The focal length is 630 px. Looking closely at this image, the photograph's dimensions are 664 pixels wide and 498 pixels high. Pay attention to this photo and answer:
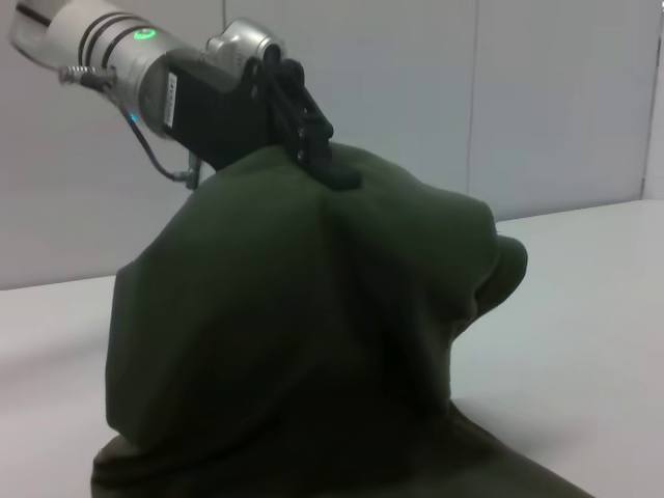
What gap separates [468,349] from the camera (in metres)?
0.554

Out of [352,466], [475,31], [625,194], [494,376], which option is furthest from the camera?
[625,194]

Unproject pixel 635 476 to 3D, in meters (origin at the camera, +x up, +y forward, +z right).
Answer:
(-0.131, 0.367, 0.172)

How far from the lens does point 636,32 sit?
1.114m

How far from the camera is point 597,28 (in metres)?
1.074

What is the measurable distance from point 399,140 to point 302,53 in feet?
0.661

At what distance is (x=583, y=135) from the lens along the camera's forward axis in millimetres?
1125

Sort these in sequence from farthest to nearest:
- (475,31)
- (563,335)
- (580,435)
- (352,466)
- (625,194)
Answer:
(625,194), (475,31), (563,335), (580,435), (352,466)

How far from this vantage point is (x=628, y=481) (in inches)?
14.26

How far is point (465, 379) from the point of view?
1.629 ft

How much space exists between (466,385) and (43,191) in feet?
1.760

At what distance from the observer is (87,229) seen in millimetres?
770

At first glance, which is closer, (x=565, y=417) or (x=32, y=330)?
(x=565, y=417)

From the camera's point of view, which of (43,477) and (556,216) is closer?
(43,477)

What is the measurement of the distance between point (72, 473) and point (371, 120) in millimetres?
658

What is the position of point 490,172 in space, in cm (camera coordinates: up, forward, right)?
(13.0, 105.0, 25.3)

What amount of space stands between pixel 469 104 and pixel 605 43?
0.973 feet

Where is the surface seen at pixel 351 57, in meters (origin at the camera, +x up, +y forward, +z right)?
(0.270, 0.880, 0.018)

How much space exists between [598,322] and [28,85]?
653 mm

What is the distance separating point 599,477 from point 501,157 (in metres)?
0.753

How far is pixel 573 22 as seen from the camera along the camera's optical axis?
1.048 metres

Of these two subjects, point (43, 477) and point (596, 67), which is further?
point (596, 67)

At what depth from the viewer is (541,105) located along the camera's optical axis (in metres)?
1.064
